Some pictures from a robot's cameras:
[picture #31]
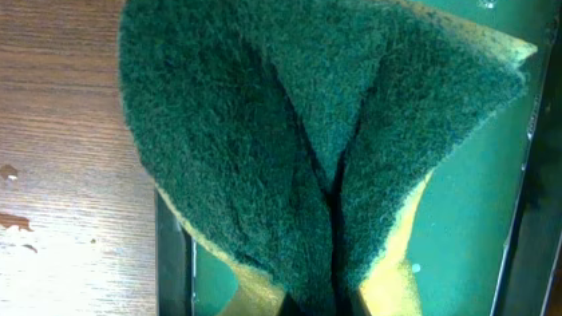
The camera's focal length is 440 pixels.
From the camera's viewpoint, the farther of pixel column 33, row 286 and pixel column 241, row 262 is pixel column 33, row 286.
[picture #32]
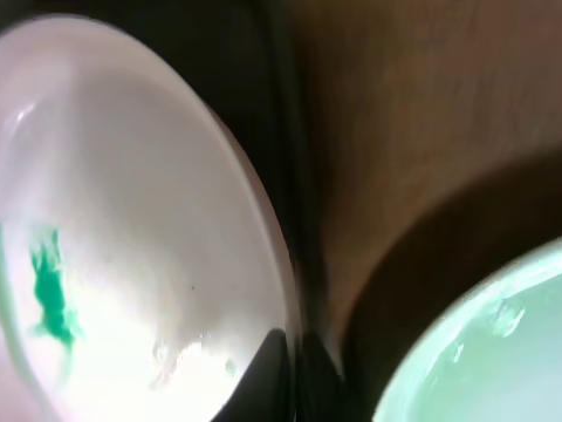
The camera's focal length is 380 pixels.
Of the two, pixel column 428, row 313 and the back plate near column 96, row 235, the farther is the back plate near column 96, row 235.
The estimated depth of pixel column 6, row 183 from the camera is sixteen centimetres.
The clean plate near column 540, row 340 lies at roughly eleven centimetres from the camera.
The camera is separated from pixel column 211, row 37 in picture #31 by eight centimetres.
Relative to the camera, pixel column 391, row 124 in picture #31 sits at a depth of eight centimetres.
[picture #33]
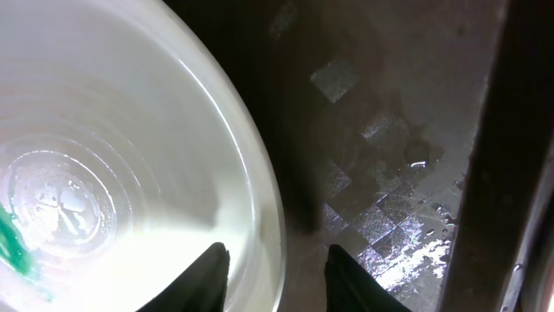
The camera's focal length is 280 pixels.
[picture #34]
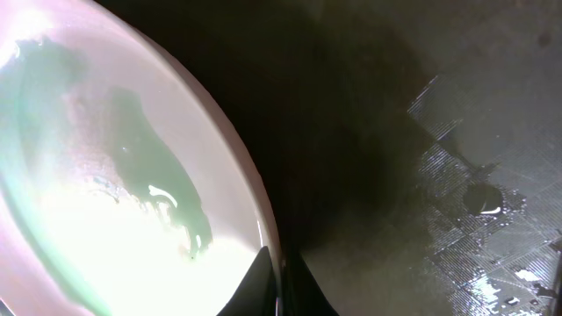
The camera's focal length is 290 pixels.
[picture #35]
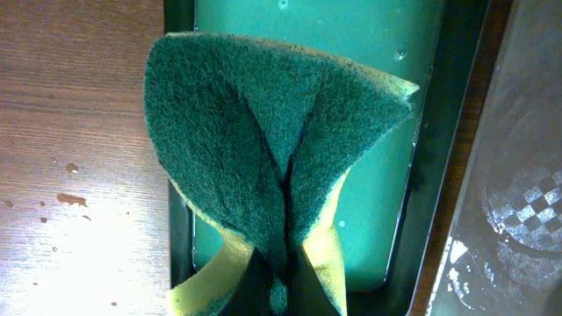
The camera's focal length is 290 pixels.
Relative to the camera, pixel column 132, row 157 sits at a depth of twenty-three centimetres.
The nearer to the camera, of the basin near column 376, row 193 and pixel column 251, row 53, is pixel column 251, row 53.
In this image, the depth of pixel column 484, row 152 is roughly twenty-three centimetres.
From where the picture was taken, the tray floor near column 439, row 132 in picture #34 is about seven centimetres away.
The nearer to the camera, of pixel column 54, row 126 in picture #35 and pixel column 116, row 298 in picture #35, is pixel column 54, row 126 in picture #35.
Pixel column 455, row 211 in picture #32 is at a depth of twelve centimetres.
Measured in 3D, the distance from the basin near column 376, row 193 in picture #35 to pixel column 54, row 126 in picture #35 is twenty-seven centimetres.
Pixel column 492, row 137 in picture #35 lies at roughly twenty-three centimetres from the camera.
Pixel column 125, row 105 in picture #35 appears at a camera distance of twenty-two centimetres.
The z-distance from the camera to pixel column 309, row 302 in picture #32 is fourteen centimetres.
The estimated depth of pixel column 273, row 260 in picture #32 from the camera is thirteen centimetres.
